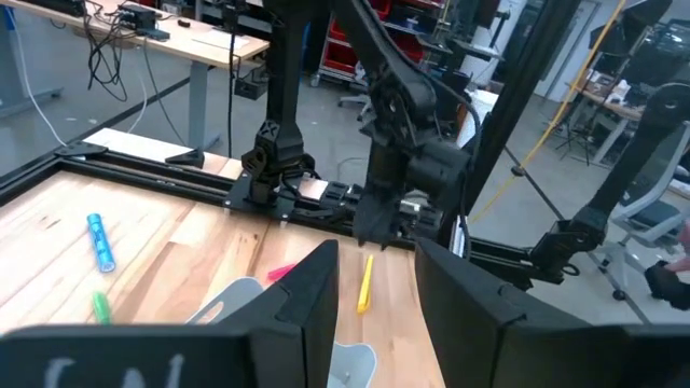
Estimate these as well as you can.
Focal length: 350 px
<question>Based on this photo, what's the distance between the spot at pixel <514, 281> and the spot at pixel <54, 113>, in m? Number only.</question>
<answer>2.86</answer>
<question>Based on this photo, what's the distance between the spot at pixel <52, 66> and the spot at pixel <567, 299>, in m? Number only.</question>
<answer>4.16</answer>
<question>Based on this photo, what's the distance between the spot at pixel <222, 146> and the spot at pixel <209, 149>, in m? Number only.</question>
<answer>0.11</answer>
